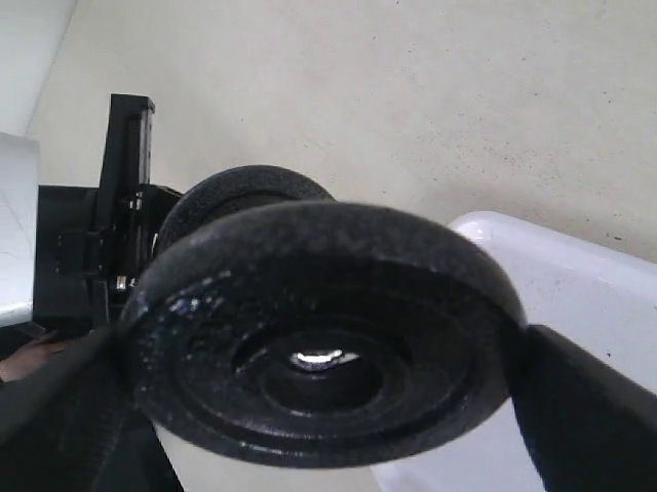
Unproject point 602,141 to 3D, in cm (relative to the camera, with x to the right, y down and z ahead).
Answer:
(14.8, -4.5, 27.5)

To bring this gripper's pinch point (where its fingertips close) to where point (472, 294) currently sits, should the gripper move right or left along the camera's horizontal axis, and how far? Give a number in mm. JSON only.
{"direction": "right", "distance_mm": 26}

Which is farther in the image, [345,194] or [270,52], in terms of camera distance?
[270,52]

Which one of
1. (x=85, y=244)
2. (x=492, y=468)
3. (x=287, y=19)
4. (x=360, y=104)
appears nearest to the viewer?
(x=492, y=468)

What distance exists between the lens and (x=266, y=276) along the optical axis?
0.267ft

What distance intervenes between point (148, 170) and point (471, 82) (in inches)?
8.22

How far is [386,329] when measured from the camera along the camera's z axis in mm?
90

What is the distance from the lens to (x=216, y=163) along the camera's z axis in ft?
1.576

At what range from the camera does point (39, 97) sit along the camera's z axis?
734 mm

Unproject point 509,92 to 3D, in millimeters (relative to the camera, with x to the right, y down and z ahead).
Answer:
(111, -81, 309)

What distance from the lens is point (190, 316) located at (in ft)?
0.284

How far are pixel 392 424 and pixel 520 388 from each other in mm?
40

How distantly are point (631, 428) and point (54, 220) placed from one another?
28.0 cm

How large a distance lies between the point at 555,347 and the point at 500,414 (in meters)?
0.231

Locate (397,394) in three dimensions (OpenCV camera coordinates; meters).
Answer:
(0.012, 0.028, 0.085)

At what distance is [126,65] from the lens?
59.4cm

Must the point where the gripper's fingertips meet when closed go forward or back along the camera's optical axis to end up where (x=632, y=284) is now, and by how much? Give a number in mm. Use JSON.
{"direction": "forward", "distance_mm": 139}

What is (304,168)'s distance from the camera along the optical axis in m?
0.409

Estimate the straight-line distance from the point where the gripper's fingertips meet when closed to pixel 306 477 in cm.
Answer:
30.4

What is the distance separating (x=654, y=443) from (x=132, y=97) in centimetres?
29.1

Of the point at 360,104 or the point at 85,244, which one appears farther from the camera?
the point at 360,104

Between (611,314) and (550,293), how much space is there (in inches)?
1.23

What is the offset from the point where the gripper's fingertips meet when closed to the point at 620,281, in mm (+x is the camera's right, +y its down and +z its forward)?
(152, -3, 144)

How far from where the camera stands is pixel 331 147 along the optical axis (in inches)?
15.49

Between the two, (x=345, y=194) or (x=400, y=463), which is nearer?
(x=400, y=463)

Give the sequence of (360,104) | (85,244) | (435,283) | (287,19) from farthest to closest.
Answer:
1. (287,19)
2. (360,104)
3. (85,244)
4. (435,283)

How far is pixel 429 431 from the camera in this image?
2.90 inches
